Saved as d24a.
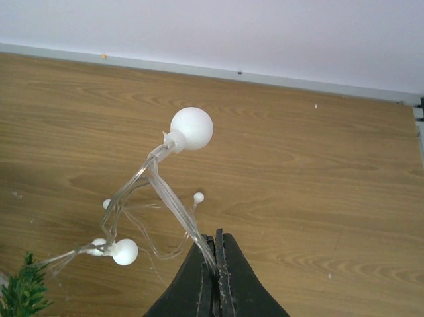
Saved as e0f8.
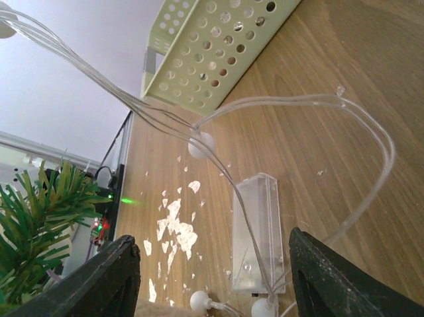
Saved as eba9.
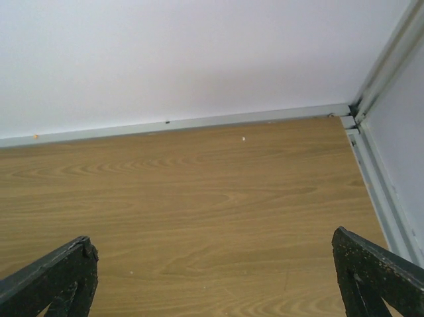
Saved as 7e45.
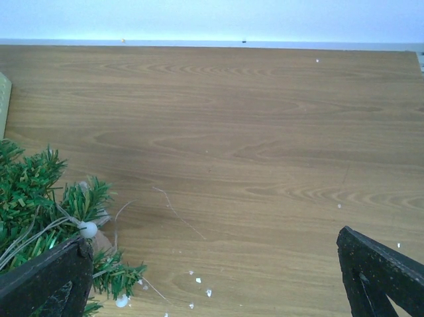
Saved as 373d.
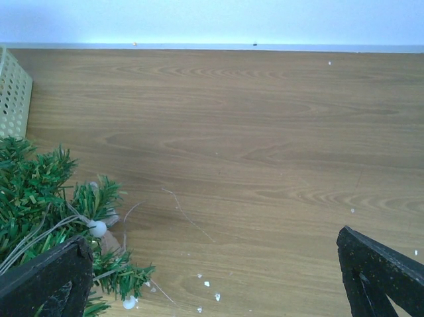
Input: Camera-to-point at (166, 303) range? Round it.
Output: 34 cm
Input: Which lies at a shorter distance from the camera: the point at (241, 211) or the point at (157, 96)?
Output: the point at (241, 211)
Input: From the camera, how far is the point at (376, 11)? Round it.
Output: 45 cm
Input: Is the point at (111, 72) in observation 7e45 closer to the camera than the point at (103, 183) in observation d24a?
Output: no
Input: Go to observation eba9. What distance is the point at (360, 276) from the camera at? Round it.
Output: 8 cm
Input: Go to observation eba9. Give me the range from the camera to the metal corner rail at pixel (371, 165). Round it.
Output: 43 cm
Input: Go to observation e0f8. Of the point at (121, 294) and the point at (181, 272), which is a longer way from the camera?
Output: the point at (181, 272)
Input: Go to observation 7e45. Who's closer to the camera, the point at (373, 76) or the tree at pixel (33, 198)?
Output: the tree at pixel (33, 198)
